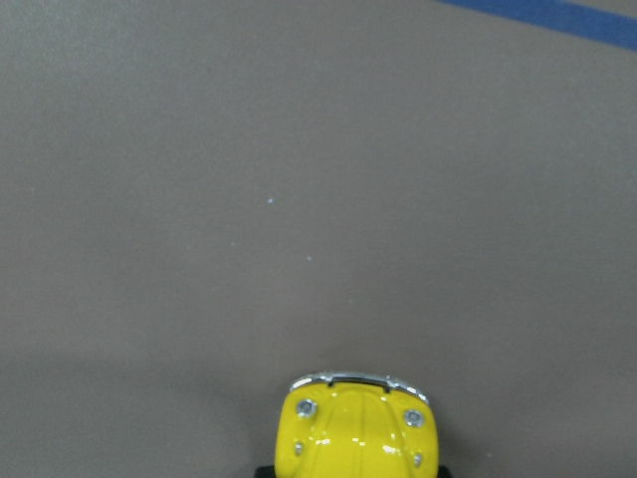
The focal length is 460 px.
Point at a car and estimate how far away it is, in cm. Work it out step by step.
Location: (348, 423)
Opposite edges: (279, 424), (435, 424)
Apparent size = 435 - 279 = 156 px
Real size ~ 4.6 cm
Distance from the camera = focal length * real size / apparent size = 460 * 4.6 / 156 = 13.6 cm
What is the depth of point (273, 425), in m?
0.157
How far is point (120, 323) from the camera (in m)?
0.154
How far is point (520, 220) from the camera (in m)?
0.154
